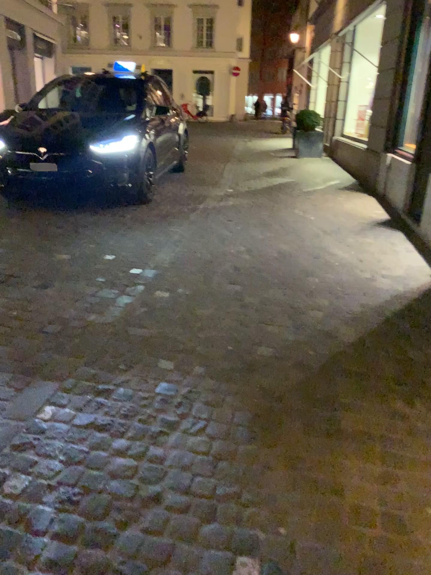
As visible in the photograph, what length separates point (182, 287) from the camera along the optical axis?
361 cm

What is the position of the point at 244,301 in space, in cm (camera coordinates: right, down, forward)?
(22, 14, 343)

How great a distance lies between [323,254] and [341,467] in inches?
112

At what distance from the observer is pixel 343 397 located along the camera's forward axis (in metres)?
2.33

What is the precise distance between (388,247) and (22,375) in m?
3.64

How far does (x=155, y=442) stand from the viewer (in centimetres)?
201

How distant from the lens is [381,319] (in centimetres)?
318

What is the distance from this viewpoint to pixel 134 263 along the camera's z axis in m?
4.07

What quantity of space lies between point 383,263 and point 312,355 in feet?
6.28

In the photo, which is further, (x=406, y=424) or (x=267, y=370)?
(x=267, y=370)

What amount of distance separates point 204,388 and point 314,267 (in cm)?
208

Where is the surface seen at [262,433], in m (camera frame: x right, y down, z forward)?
(0.21, 0.66, 2.08)

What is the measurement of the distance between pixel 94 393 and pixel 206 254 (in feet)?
7.53

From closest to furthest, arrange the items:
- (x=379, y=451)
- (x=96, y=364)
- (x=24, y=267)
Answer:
1. (x=379, y=451)
2. (x=96, y=364)
3. (x=24, y=267)

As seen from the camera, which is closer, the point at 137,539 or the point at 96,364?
the point at 137,539

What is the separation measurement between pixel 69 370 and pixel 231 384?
0.85 m

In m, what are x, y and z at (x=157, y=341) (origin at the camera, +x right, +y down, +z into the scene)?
(-0.34, 0.36, 2.82)

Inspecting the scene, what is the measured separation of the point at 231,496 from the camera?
1749mm

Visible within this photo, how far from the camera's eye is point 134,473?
183 centimetres

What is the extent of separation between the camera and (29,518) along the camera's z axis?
1.62m

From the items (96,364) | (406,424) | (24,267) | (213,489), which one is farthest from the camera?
(24,267)

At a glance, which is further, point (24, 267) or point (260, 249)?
point (260, 249)

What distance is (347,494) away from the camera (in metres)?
1.76
